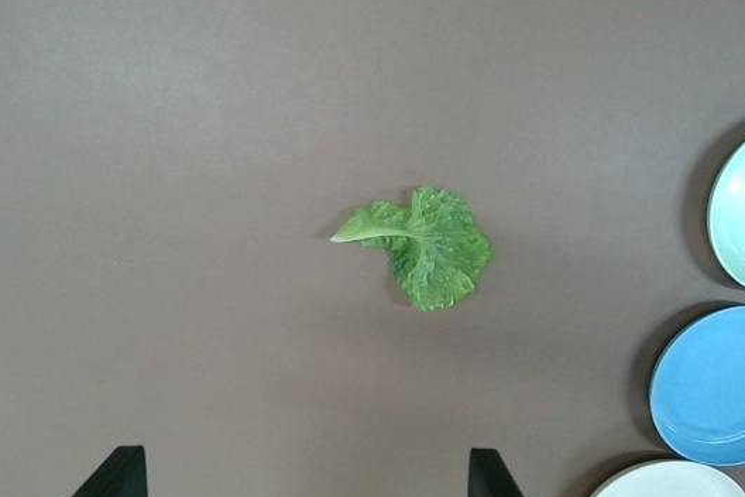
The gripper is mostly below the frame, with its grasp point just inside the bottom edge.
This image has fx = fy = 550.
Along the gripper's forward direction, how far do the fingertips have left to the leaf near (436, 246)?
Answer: 0.428m along the approach axis.
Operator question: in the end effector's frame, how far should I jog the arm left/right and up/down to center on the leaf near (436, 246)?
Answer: You'd move 0.111m to the right and 0.053m up.
